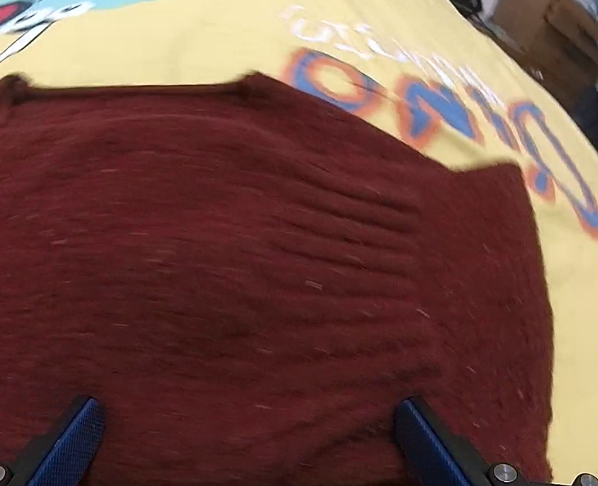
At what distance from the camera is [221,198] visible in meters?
0.136

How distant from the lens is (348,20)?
0.379m

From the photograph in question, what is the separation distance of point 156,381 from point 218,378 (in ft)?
0.071

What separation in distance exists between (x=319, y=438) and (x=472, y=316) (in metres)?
0.083

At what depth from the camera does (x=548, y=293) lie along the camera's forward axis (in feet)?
0.478

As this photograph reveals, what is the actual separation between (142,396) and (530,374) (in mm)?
160

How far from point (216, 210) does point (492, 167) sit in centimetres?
15.7

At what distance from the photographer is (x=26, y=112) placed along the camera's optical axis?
0.165m

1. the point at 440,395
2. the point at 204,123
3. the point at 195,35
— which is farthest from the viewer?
the point at 195,35

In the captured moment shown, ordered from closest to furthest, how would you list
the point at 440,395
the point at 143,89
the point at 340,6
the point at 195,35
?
the point at 440,395 → the point at 143,89 → the point at 195,35 → the point at 340,6

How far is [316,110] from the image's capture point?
19.2 cm

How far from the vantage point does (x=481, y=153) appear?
0.784ft

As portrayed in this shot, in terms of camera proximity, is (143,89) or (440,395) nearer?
(440,395)

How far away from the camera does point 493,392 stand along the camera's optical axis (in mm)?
118

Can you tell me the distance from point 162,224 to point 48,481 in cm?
9.8

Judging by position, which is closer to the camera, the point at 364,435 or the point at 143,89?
the point at 364,435

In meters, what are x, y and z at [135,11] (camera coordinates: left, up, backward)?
(0.174, 0.281, -0.309)

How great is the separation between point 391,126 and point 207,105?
12.4cm

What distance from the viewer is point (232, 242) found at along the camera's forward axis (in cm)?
12.8

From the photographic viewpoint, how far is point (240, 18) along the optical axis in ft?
1.029

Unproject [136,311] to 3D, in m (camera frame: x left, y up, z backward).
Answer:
(0.057, -0.023, -0.113)

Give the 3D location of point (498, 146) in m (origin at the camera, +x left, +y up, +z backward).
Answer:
(-0.173, 0.088, -0.258)

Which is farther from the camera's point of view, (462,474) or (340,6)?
(340,6)
